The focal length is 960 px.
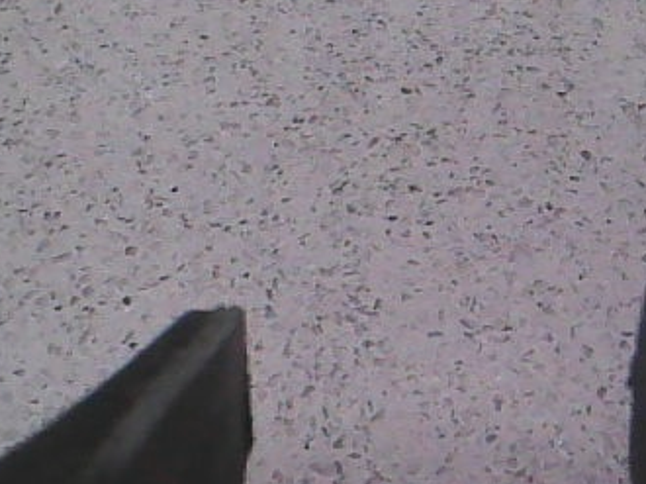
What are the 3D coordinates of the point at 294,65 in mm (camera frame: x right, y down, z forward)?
(-8, -50, 271)

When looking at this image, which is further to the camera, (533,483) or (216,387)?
(533,483)

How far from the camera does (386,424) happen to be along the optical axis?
213 millimetres

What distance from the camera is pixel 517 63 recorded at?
271mm

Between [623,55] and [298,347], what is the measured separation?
0.131 metres

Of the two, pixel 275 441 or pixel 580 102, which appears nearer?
pixel 275 441

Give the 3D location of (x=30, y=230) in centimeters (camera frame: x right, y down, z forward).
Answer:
(-6.9, -0.3, 24.3)

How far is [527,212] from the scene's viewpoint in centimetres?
24.2

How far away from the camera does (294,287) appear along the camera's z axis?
9.13 inches

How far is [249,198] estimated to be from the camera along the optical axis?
0.807ft

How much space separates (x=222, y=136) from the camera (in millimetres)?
257

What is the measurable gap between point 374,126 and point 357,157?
0.012 meters

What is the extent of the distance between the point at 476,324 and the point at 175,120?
9.8cm

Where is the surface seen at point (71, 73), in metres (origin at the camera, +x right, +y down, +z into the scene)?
(-0.068, -0.046, 0.271)

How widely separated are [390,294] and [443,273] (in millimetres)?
14

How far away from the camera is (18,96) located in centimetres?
26.7

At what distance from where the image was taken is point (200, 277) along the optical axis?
23.4cm

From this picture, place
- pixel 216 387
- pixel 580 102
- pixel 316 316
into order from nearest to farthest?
1. pixel 216 387
2. pixel 316 316
3. pixel 580 102

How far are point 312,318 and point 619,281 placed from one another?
2.95 inches

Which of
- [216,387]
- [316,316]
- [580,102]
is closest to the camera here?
[216,387]

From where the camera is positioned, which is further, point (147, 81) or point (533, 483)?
point (147, 81)

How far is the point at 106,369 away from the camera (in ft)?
0.731

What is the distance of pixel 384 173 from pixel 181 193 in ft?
0.169
